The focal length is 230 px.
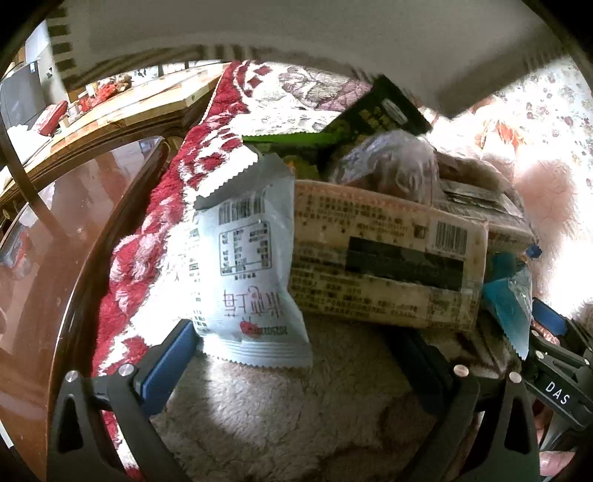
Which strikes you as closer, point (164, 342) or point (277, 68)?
point (164, 342)

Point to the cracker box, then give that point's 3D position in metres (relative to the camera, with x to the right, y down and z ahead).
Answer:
[385, 259], at (0.039, 0.002, 0.091)

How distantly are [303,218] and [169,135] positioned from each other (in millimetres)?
495

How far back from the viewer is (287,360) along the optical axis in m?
0.08

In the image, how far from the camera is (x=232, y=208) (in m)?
0.09

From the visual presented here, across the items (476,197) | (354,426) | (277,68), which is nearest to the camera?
(354,426)

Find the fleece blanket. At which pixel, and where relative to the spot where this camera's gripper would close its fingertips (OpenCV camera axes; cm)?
(289, 415), offset (-0.1, 3.3, -5.1)

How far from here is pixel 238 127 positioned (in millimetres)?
247

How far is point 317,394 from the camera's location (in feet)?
0.28

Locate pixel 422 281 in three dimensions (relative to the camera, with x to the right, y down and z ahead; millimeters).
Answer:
(57, 12, 89)

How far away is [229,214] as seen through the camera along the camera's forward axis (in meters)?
0.09

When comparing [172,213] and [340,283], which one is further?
[172,213]

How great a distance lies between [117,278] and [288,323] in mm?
119

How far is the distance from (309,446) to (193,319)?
77 millimetres

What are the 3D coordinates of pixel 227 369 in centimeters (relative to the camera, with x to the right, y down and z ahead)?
(-3.0, 5.3, 9.2)

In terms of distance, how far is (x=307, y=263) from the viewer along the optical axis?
0.307 ft

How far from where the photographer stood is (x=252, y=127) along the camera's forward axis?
0.799 ft

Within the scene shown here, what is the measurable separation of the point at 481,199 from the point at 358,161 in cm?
10.4

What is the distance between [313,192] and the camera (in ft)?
0.31
